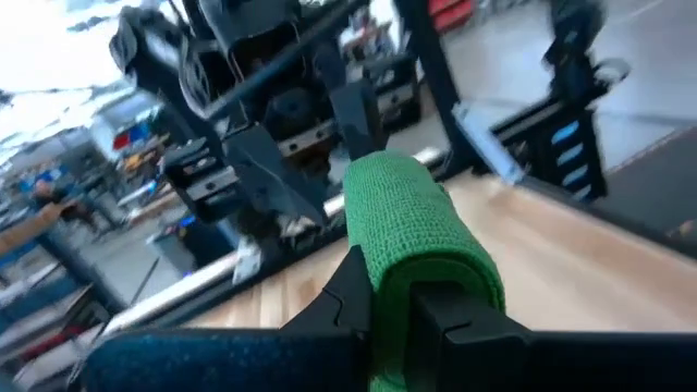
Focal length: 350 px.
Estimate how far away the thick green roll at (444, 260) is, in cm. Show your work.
True size ≈ 2.8 cm
Edges: (369, 273), (488, 254)
Apparent size = √((488 - 369)² + (273 - 254)²) = 121 px
Depth = focal length × true size / apparent size = 350 × 2.8 / 121 = 8.1 cm
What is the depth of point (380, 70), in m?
0.235
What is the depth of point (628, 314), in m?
0.272
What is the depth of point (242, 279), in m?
0.579
